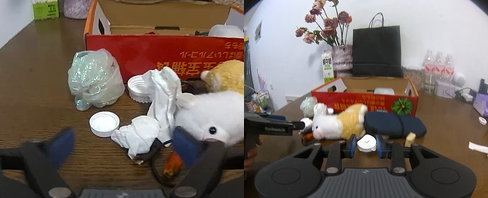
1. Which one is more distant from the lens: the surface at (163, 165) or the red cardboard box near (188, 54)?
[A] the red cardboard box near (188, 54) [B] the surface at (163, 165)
A
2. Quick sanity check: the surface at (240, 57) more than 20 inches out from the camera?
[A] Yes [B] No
B
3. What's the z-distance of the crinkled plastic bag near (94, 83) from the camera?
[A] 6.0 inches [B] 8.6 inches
B
